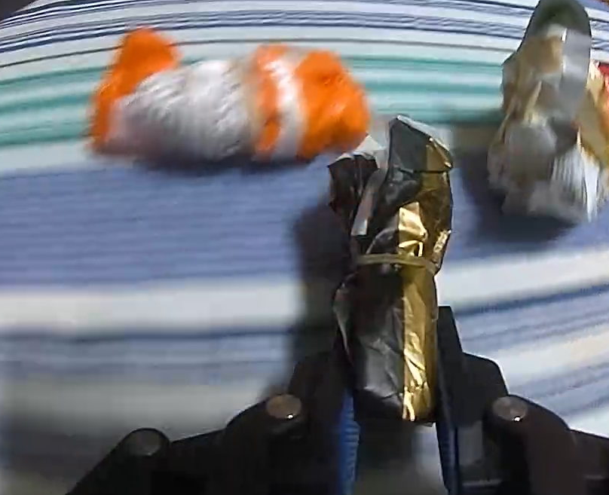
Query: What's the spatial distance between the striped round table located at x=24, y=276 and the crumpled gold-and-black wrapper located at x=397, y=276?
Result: It's about 13.0 centimetres.
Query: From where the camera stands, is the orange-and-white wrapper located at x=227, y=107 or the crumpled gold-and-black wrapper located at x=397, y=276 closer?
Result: The crumpled gold-and-black wrapper, I think.
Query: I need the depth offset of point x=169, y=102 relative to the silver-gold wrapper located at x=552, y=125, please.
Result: About 2.0 centimetres further away.
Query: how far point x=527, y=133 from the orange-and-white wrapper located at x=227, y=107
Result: They're about 9.7 centimetres apart.
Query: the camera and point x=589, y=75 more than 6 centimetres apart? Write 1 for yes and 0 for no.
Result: 1
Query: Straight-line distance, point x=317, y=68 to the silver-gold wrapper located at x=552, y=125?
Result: It comes to 8.6 centimetres.
